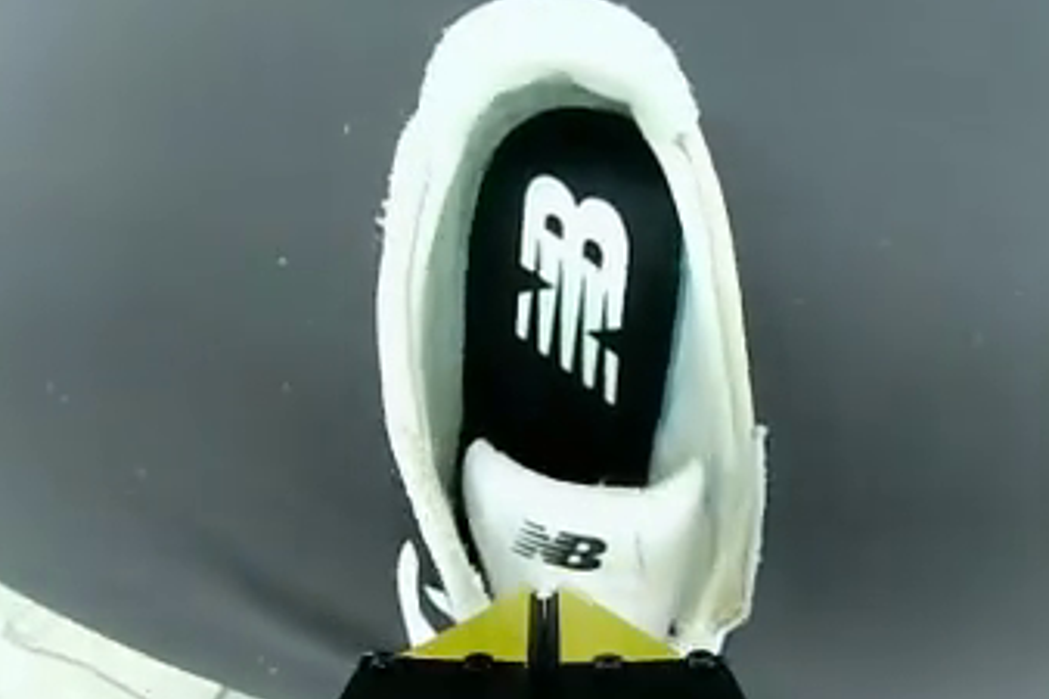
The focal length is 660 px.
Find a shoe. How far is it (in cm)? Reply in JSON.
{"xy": [575, 433], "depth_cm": 18.5}
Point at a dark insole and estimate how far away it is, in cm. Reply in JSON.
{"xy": [575, 243], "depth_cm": 17.4}
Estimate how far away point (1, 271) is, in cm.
22.2
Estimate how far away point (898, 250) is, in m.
0.218
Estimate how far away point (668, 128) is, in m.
0.125
